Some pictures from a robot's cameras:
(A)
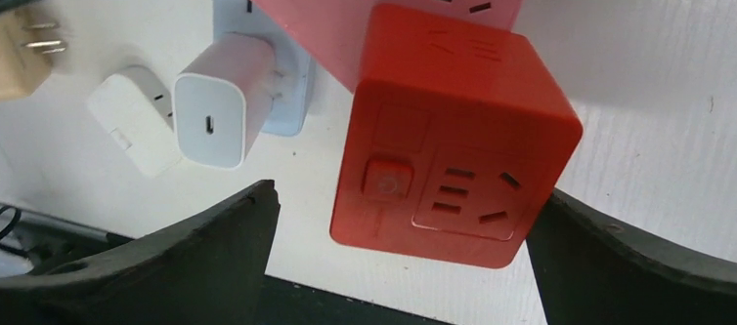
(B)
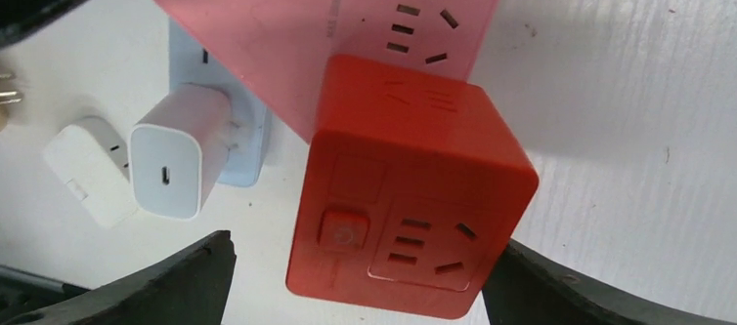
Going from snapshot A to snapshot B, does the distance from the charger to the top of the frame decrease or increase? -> Increase.
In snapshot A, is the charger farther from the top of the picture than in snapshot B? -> No.
